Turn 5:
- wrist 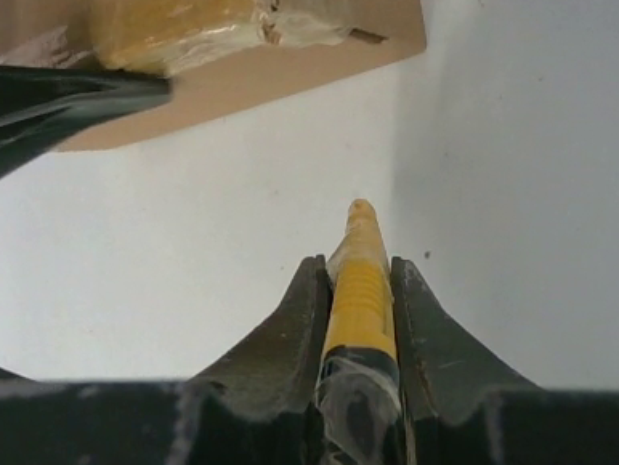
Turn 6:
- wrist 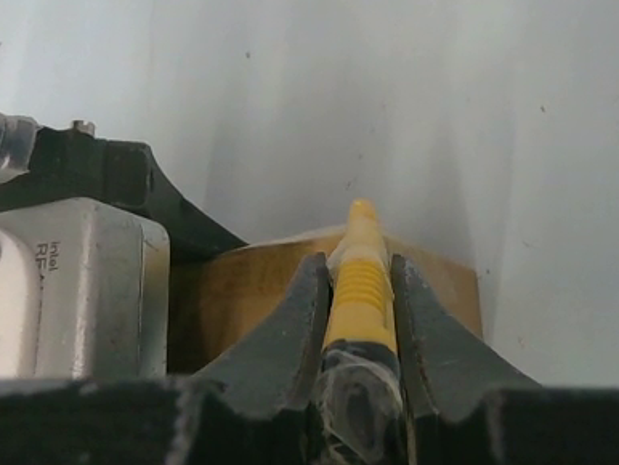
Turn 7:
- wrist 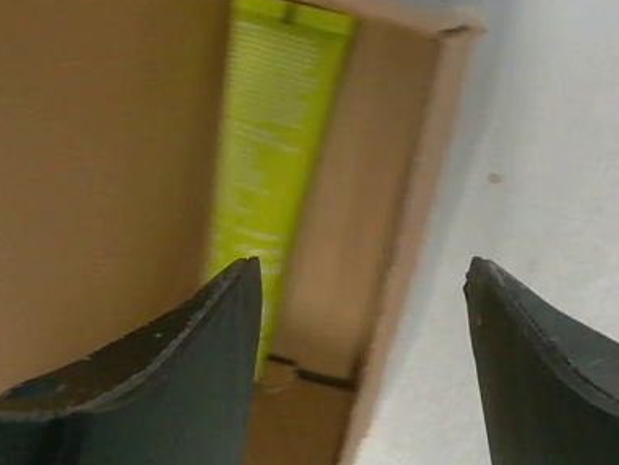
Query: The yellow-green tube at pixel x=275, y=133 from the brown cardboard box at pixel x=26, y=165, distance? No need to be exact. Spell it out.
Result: nine centimetres
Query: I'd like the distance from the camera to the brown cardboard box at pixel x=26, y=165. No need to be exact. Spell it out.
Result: seventeen centimetres
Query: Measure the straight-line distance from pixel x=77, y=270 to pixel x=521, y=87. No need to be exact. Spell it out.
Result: sixteen centimetres
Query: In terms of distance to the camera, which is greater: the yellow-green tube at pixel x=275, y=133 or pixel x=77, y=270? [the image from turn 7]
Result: the yellow-green tube at pixel x=275, y=133
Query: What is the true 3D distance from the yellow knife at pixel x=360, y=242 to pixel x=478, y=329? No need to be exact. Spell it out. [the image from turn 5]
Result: eleven centimetres
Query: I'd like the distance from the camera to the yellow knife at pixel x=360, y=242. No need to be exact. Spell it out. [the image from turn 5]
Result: fourteen centimetres
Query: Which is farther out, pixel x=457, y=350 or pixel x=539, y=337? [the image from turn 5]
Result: pixel x=539, y=337
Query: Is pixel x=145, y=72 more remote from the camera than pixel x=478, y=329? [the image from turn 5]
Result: no
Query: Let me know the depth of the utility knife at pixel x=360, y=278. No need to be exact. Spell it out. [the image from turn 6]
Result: twelve centimetres
